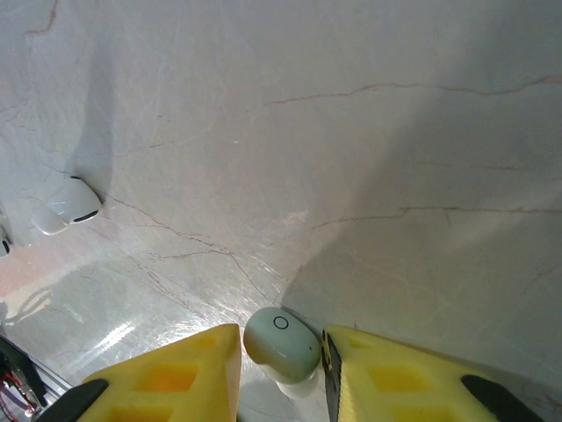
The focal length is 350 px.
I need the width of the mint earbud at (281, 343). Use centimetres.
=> approximately 1.7 cm
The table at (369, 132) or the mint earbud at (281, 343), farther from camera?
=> the mint earbud
